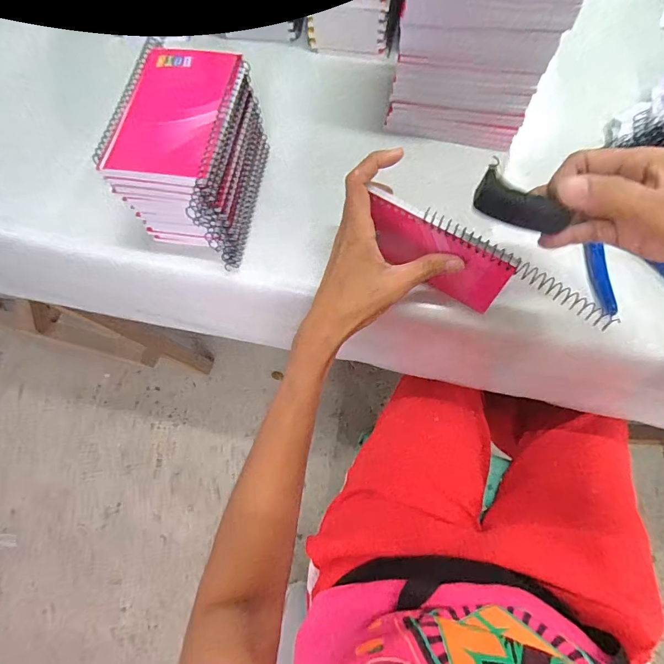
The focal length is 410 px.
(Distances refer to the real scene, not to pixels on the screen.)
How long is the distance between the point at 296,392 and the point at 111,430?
978 mm

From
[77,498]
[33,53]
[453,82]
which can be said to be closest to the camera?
[453,82]

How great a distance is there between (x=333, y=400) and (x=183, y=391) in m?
0.410

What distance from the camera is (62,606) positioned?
95.3cm

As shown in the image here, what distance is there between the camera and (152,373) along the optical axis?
112.3cm

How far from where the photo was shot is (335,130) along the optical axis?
44.4cm

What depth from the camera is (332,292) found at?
324 mm

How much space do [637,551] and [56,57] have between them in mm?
894

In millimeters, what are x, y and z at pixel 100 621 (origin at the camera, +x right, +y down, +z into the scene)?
(-545, 680, 959)

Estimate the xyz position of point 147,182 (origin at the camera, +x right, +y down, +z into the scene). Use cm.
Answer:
(-13.9, -11.2, 30.7)

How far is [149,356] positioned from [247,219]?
29.63 inches

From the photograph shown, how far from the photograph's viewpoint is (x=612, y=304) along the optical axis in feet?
1.163

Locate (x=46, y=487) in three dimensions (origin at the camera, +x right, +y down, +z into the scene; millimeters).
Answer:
(-720, 392, 1027)

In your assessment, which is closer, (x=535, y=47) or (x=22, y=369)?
(x=535, y=47)

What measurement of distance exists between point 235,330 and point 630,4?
63.4 centimetres

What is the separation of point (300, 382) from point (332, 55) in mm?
387

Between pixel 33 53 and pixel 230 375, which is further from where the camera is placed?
pixel 230 375

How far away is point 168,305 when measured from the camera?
1.715ft

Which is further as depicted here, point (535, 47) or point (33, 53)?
point (33, 53)

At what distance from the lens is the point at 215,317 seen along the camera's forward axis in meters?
0.508

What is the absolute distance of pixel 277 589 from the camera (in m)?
0.313

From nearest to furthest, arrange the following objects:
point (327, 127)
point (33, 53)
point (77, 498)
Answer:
point (327, 127) < point (33, 53) < point (77, 498)

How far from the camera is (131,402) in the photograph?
1109 millimetres
